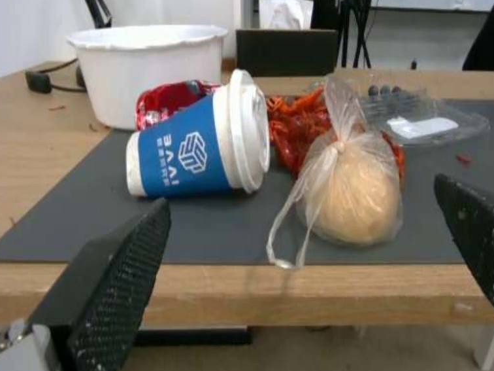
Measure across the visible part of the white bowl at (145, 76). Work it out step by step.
Actual size ≈ 18.0 cm
Edges: (85, 81), (220, 70)
Apparent size = √((220 - 85)² + (81 - 70)²) = 135 px
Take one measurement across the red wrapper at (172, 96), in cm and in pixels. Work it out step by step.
Actual size ≈ 8.1 cm
Edges: (136, 114), (205, 81)
Apparent size = √((205 - 136)² + (114 - 81)²) = 76 px
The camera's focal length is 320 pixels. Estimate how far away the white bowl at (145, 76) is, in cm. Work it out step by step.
Depth = focal length · actual size / apparent size = 320 · 18.0 / 135 = 42.7 cm
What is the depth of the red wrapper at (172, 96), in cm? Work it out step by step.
Depth = focal length · actual size / apparent size = 320 · 8.1 / 76 = 34.1 cm
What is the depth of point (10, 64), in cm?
78.7
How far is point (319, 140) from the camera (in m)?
0.28
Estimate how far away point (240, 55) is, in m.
0.70
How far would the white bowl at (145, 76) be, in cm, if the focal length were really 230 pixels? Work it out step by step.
Depth = focal length · actual size / apparent size = 230 · 18.0 / 135 = 30.7 cm
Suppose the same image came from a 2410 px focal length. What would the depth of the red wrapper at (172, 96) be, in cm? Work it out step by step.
Depth = focal length · actual size / apparent size = 2410 · 8.1 / 76 = 256.9 cm
